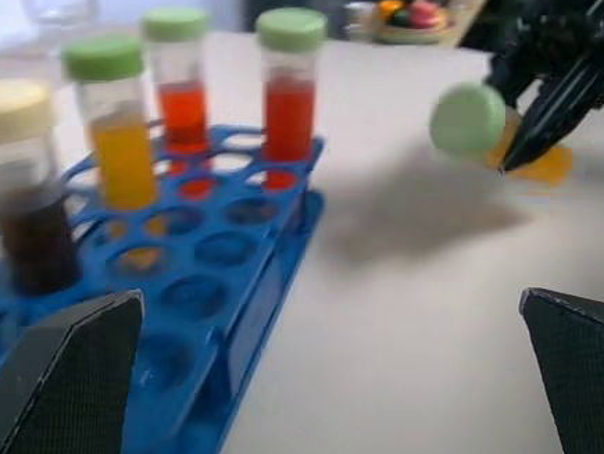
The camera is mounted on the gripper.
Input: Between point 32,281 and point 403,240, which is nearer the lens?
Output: point 32,281
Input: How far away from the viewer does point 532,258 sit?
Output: 30.5 centimeters
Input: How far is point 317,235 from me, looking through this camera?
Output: 32.5 centimeters
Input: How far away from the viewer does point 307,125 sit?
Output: 30.8 centimeters
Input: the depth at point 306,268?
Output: 29.7 centimeters
